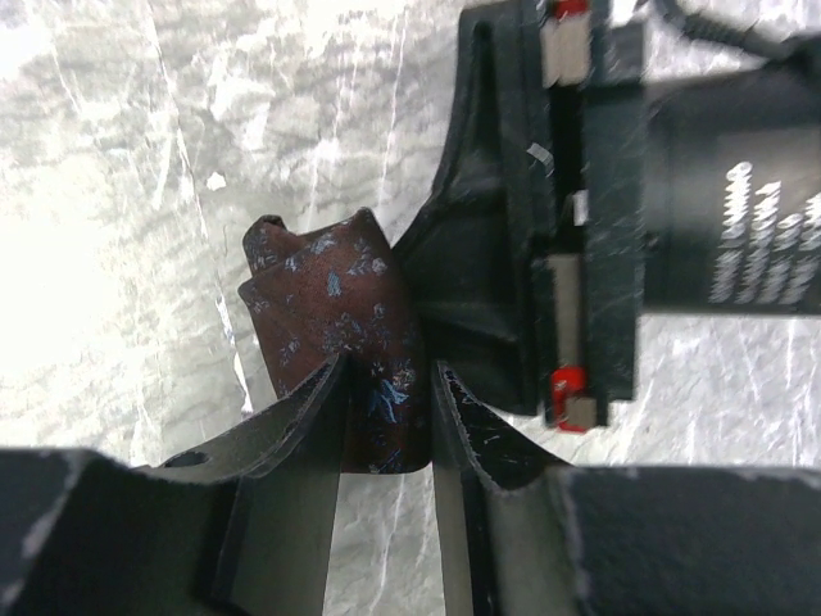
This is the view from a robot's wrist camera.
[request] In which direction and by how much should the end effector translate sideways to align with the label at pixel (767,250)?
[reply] Relative to the jaws, the side-to-side position of the label at pixel (767,250) is 7.6 cm right.
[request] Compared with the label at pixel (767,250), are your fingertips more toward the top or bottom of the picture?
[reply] The fingertips are nearer the bottom of the picture than the label at pixel (767,250).
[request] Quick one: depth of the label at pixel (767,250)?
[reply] The camera sees the label at pixel (767,250) at a depth of 9.7 cm.
